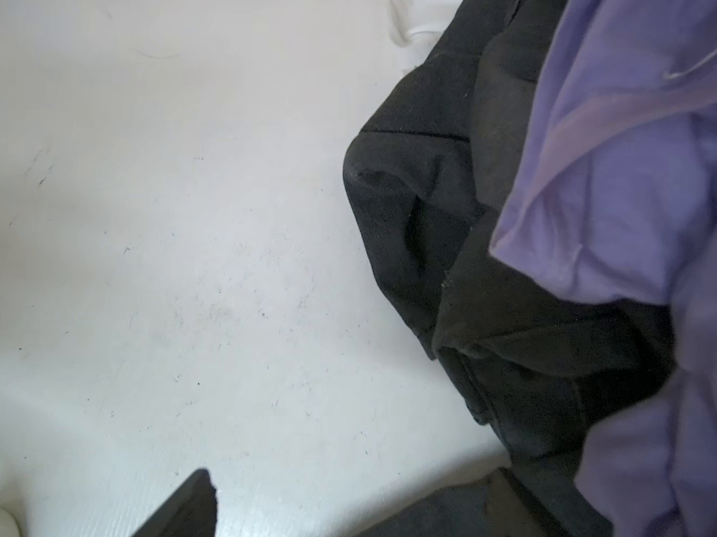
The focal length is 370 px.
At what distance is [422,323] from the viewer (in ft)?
0.641

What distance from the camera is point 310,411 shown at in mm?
211

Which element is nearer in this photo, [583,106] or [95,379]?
[583,106]

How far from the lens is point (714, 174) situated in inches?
4.41

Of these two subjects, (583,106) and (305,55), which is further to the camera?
(305,55)

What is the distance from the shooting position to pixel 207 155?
0.279 metres

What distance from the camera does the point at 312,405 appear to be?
21.1 centimetres

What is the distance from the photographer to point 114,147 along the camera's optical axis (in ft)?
0.989

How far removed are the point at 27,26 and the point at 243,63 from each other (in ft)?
0.896

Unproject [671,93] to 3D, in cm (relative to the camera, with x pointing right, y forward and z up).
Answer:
(8.8, 10.8, 4.6)

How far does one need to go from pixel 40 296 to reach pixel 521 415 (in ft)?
1.117

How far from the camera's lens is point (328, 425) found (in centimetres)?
20.6

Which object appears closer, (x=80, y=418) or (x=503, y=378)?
(x=503, y=378)

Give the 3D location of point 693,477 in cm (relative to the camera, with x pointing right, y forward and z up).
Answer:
(11.2, 12.4, -6.6)

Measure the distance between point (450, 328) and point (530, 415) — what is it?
5.4 cm

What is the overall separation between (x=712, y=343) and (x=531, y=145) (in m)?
0.074

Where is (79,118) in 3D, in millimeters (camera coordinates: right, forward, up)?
(-248, 320, 124)

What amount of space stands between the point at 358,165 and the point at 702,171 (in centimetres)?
12.4

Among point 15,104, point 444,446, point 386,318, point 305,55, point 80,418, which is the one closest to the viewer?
point 444,446

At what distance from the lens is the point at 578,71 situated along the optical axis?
0.118m

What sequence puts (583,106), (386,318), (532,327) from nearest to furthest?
1. (583,106)
2. (532,327)
3. (386,318)

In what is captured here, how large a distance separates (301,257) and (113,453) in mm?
170

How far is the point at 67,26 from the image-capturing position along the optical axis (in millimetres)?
361
